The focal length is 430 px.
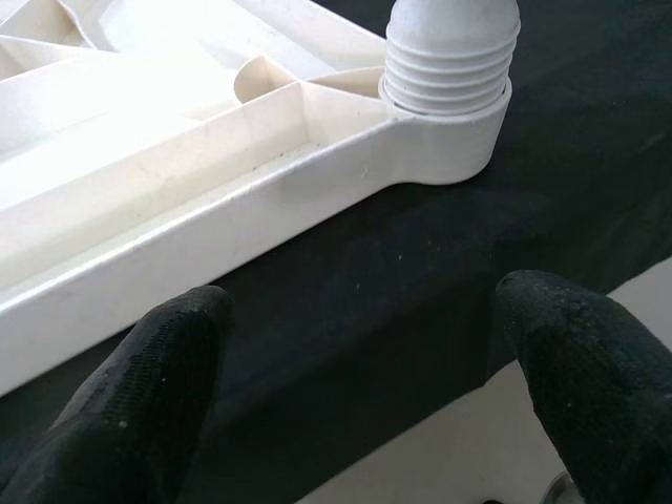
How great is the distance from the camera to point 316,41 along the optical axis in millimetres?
287

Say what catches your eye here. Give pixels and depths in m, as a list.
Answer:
- corner socket (446, 117): 0.201 m

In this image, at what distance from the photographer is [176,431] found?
7.0 cm

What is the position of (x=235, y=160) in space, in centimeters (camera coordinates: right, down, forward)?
(-5.5, -5.2, 24.0)

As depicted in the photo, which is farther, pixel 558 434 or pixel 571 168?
pixel 571 168

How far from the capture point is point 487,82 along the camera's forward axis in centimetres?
19.0

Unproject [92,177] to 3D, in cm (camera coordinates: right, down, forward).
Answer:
(-11.4, -3.6, 20.6)

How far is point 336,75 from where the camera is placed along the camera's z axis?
0.782ft

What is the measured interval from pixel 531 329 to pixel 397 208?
15.0 centimetres

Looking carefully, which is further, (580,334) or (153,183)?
(153,183)

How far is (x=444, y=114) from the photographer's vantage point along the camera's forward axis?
20.1 centimetres

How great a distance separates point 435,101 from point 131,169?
14.8 cm

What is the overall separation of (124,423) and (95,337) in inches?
5.89

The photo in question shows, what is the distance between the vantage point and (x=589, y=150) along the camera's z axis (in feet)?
0.79

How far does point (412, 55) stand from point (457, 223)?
82 millimetres

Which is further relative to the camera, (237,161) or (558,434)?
(237,161)

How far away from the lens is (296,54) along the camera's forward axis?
29.5 centimetres

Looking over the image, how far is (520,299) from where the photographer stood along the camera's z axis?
0.295ft
